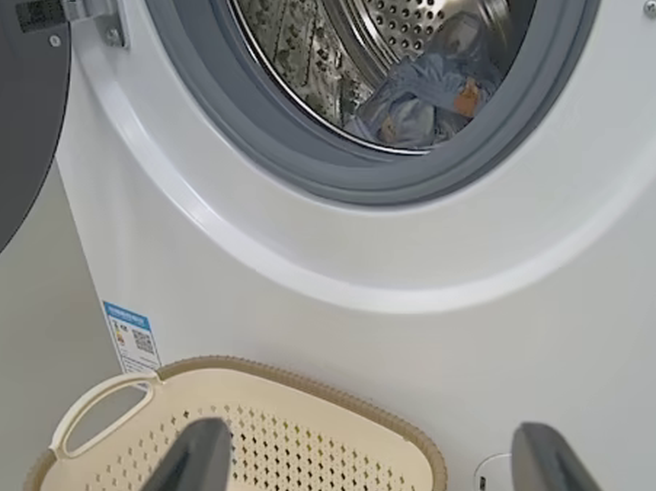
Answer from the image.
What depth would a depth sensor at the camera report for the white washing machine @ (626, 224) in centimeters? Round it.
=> I'd say 38 cm.
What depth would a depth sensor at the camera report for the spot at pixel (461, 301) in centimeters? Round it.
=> I'd say 47 cm.
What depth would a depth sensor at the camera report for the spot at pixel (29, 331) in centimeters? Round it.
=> I'd say 89 cm.
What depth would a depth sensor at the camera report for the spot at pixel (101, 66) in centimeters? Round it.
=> I'd say 56 cm.
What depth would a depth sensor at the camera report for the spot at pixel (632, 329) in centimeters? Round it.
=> I'd say 41 cm.
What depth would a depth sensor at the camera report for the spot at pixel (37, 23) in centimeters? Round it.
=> I'd say 50 cm.
